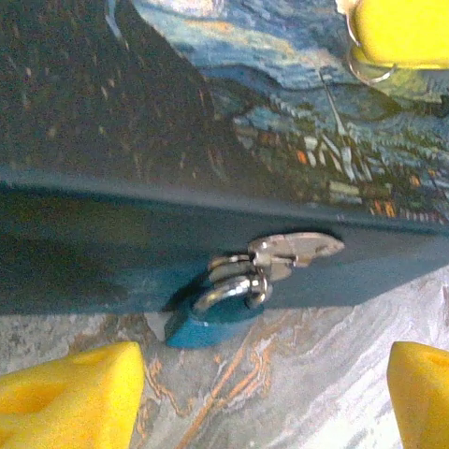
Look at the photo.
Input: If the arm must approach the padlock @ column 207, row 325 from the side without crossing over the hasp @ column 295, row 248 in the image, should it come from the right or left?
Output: Left.
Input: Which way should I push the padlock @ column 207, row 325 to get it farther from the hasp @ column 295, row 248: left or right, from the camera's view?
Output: Left.
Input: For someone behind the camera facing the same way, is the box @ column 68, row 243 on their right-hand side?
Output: No.
